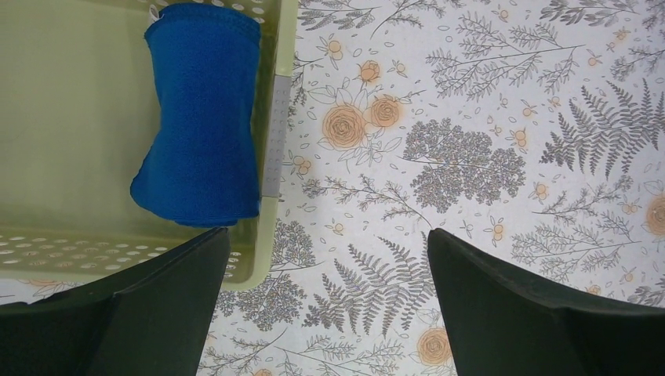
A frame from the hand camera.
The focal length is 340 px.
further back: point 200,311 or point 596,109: point 596,109
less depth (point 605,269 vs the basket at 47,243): the basket at 47,243
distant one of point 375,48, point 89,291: point 375,48
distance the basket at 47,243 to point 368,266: 10.3 inches
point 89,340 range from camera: 2.5 inches
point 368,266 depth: 12.7 inches
